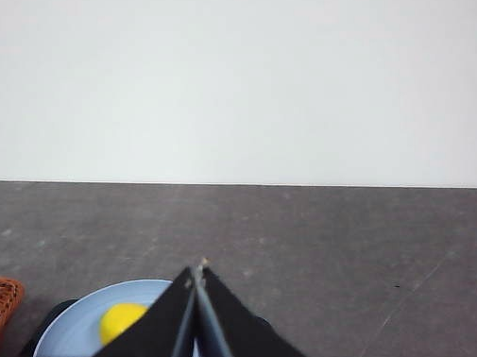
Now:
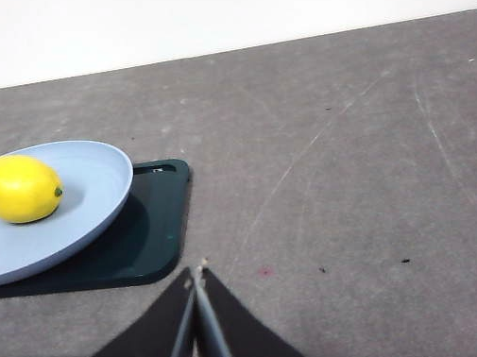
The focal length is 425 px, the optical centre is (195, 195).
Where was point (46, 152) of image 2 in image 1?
[150, 288]
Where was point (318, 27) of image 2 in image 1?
[388, 180]
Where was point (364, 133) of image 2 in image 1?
[431, 326]
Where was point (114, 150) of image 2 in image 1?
hidden
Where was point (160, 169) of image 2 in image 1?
hidden
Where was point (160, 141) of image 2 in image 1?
[243, 286]
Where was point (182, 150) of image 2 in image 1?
[264, 304]
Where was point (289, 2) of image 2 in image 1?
[364, 156]
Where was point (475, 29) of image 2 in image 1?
out of view
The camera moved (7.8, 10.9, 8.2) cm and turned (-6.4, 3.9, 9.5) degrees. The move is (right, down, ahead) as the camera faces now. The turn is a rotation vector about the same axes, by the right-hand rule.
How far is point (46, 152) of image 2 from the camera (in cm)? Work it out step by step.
In image 1: (150, 288)
Lens distortion: small
Corrected for the turn = (150, 288) rotated by (6.4, -3.9, -9.5) degrees = (134, 248)
Shift in y = 248 - 152 = 96 px
Pixels from centre = 248 - 195 = 53 px
Depth = (focal length · move down - pixels from centre · move ahead) / shift = (425 · 10.9 - 53 · 8.2) / 96 = (4632.5 - 434.6) / 96 = 4197.9 / 96 = 43.7 cm
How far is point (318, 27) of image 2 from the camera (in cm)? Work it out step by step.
In image 1: (388, 180)
Lens distortion: small
Corrected for the turn = (388, 180) rotated by (6.4, -3.9, -9.5) degrees = (348, 104)
Shift in y = 104 - 27 = 77 px
Pixels from centre = 104 - 195 = -91 px
Depth = (focal length · move down - pixels from centre · move ahead) / shift = (425 · 10.9 - (-91) · 8.2) / 77 = (4632.5 - (-746.2)) / 77 = 5378.7 / 77 = 69.9 cm
